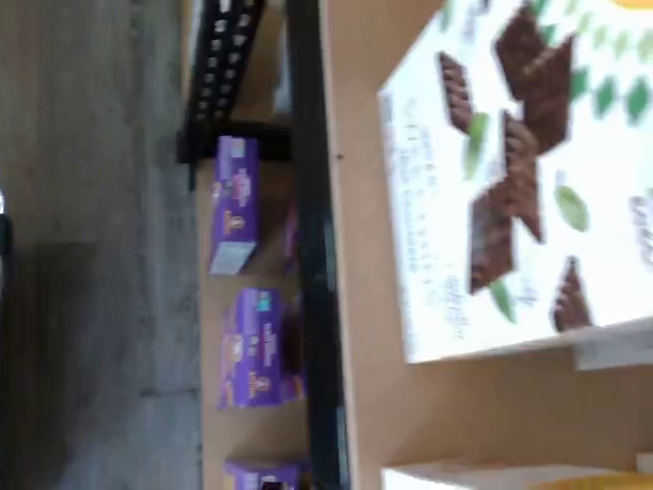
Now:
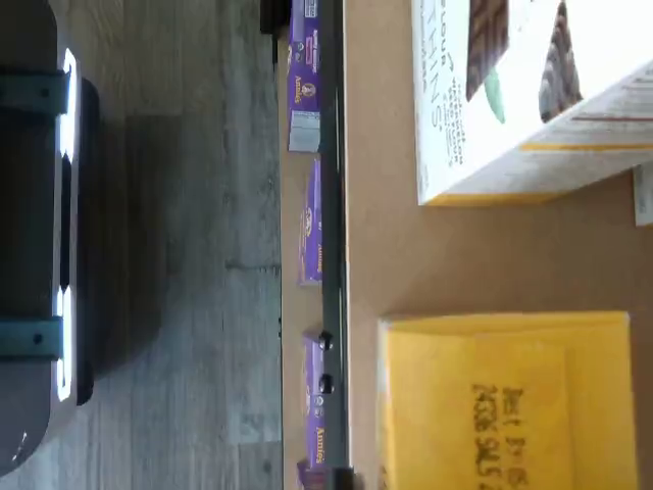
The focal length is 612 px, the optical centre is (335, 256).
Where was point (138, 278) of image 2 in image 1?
[44, 412]
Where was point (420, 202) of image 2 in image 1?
[409, 361]
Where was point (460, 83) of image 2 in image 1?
[460, 279]
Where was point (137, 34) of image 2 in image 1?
[50, 163]
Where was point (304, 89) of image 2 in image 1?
[233, 221]
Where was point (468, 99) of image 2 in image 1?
[471, 294]
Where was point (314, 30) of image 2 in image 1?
[242, 170]
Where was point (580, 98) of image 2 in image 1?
[589, 323]
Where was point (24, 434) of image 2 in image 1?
out of view
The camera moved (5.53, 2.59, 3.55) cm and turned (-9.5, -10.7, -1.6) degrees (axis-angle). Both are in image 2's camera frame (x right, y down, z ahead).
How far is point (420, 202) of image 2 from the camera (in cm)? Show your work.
Match in image 1: (409, 361)
Lens distortion: small
Without the rotation = (409, 361) rotated by (9.5, 10.7, 1.6) degrees = (526, 264)
Parallax in x = 526 - 420 = 106 px
Pixels from centre = 526 - 335 = 191 px
Depth = (focal length · move right - pixels from centre · move ahead) / parallax = (612 · 5.53 - 191 · 3.55) / 106 = (3384.36 - 678.05) / 106 = 2706.31 / 106 = 25.5 cm
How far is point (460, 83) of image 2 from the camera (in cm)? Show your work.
Match in image 1: (460, 279)
Lens distortion: small
Without the rotation = (460, 279) rotated by (9.5, 10.7, 1.6) degrees = (588, 181)
Parallax in x = 588 - 460 = 128 px
Pixels from centre = 588 - 335 = 253 px
Depth = (focal length · move right - pixels from centre · move ahead) / parallax = (612 · 5.53 - 253 · 3.55) / 128 = (3384.36 - 898.15) / 128 = 2486.21 / 128 = 19.4 cm
